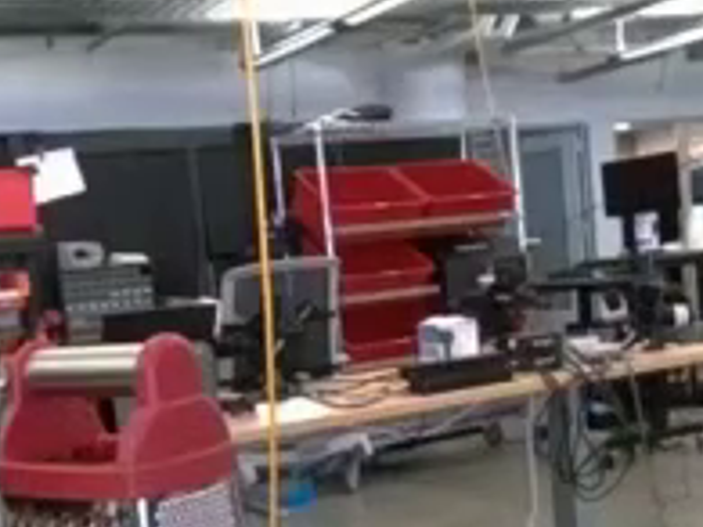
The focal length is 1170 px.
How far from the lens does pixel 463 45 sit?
18.924 feet

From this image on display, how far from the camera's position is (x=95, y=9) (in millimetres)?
5322

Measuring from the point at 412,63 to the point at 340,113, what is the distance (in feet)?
1.390

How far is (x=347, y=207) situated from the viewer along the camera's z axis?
4902 mm

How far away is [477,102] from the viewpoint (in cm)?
577.2

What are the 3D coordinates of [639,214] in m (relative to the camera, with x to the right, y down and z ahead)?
(1.236, -0.194, 5.235)

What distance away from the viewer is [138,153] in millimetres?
5215

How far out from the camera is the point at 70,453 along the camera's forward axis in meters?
0.585

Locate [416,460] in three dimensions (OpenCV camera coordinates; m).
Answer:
(0.288, 0.907, 5.322)

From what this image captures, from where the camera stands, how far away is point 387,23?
18.693 feet

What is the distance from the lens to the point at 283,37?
5.574m

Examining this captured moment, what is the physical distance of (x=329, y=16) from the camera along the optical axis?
552.3 cm

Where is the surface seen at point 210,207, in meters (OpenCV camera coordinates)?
(-0.643, -0.239, 5.286)
